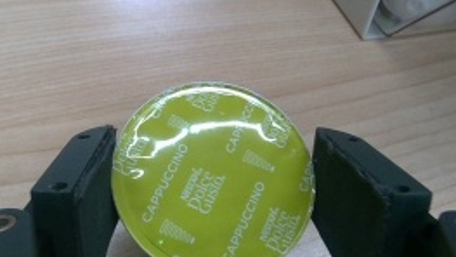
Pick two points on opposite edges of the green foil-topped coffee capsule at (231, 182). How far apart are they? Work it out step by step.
Physical size ≈ 4.7 cm
Edges: (113, 182), (312, 182)
Apparent size = 312 − 113 = 199 px
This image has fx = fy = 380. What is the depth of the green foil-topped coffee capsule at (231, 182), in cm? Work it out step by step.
Distance from the camera = focal length × physical size / apparent size = 380 × 4.7 / 199 = 9.0 cm
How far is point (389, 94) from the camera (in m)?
0.178
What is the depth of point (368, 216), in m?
0.076
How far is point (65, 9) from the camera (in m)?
0.187
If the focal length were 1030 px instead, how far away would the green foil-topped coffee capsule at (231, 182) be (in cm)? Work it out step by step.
Distance from the camera = focal length × physical size / apparent size = 1030 × 4.7 / 199 = 24.3 cm
